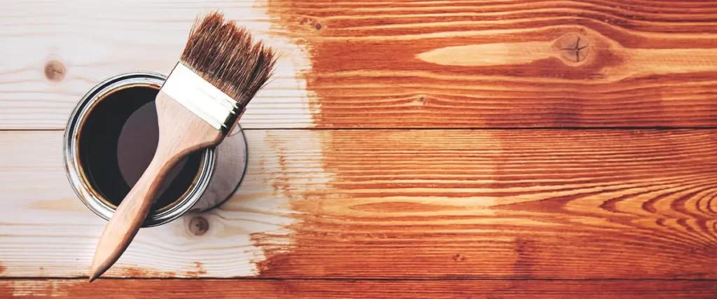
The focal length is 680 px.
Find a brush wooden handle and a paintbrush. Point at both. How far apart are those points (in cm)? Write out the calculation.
Brush wooden handle: at (147, 187), depth: about 46.0 cm
Paintbrush: at (190, 117), depth: about 46.7 cm
Offset across the image: about 5.5 cm
Depth offset = 46.7 - 46.0 = 0.7 cm
Total distance = sqrt(offset across the image^2 + depth offset^2) = sqrt(5.5^2 + 0.7^2) = 5.5 cm
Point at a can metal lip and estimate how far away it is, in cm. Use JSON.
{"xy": [75, 156], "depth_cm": 49.3}
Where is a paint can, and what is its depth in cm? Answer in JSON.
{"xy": [131, 146], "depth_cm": 56.6}
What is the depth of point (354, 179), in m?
0.611
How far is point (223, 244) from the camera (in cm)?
61.3
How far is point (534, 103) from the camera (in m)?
0.614
